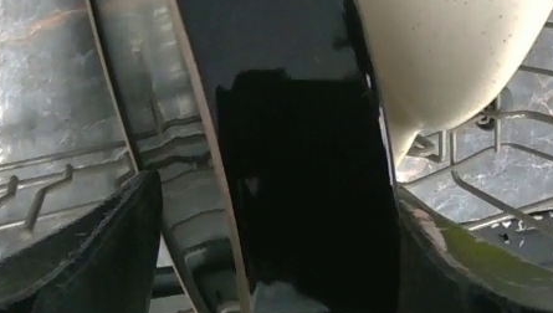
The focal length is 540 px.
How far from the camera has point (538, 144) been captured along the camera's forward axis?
43.5cm

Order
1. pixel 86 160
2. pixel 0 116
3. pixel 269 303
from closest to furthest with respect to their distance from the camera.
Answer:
pixel 269 303 → pixel 0 116 → pixel 86 160

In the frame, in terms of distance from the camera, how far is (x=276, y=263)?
0.352ft

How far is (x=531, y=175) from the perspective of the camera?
0.442m

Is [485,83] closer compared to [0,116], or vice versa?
[485,83]

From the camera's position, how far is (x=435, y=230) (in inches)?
3.86

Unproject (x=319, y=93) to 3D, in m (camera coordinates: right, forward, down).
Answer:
(0.008, 0.098, -0.012)

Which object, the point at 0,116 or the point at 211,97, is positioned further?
the point at 0,116

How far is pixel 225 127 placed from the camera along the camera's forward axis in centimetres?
9.8

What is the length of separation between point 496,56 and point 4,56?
252mm

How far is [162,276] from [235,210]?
0.260 meters

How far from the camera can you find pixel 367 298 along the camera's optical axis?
0.364ft

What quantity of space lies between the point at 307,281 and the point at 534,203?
0.404m

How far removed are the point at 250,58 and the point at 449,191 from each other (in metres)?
0.350

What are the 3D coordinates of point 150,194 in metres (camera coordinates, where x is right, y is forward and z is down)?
(-0.030, 0.129, 0.009)

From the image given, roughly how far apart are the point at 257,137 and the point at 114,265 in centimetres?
3.5

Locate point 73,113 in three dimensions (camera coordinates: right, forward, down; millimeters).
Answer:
(-111, 292, -24)

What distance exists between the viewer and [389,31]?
0.108m

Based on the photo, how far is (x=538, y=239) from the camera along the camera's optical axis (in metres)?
0.468

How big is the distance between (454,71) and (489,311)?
0.055 meters

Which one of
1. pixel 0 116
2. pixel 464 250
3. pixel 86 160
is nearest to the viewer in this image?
pixel 464 250

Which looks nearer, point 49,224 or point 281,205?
point 281,205

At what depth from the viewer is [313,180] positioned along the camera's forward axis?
0.102 meters
